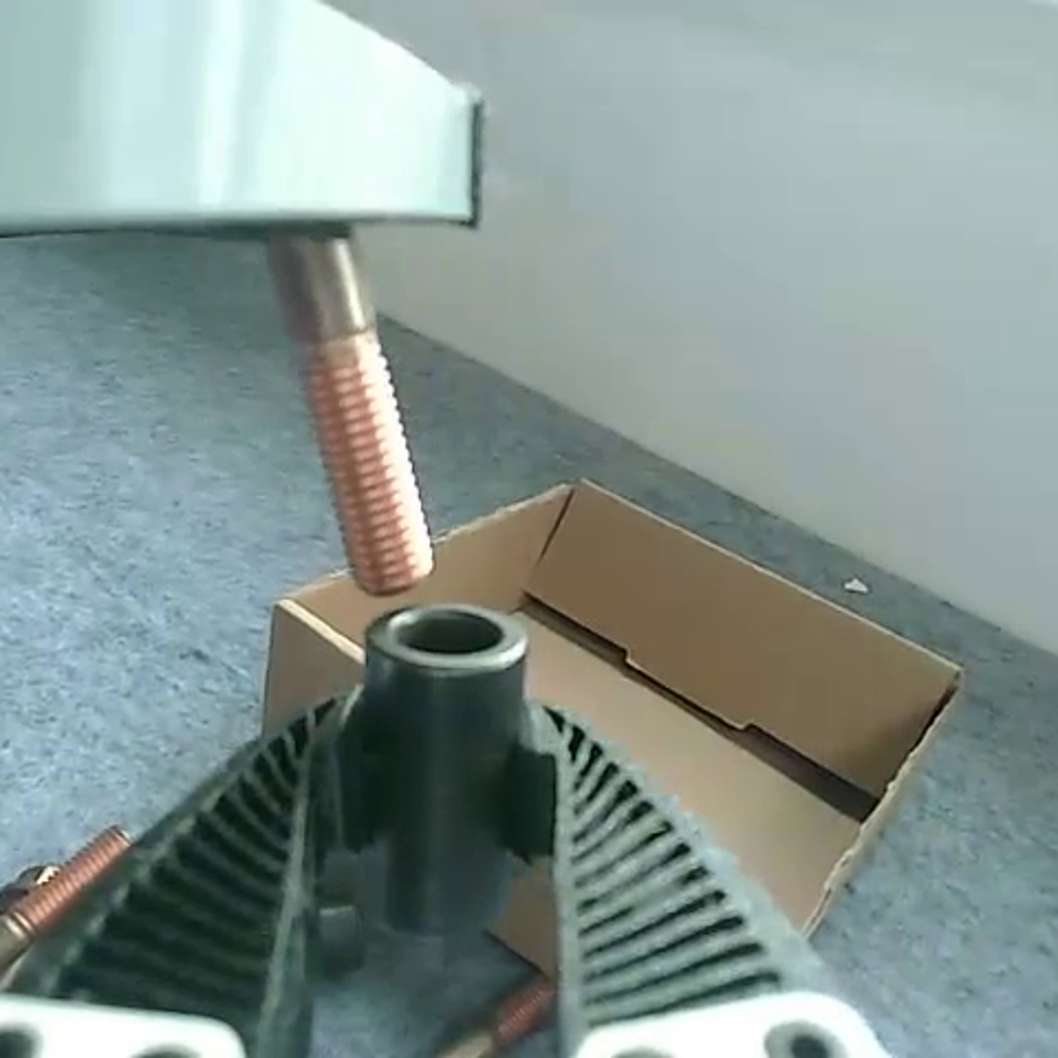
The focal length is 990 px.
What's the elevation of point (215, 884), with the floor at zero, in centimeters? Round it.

Around 14 cm

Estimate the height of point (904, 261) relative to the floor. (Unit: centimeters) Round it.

Around 14 cm

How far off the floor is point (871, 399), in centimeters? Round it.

Around 7 cm

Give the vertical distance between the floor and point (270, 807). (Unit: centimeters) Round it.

Around 14 cm

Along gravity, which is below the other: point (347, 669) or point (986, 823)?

Point (986, 823)

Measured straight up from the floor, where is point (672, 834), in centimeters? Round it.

Around 15 cm

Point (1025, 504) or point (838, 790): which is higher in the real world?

Point (1025, 504)

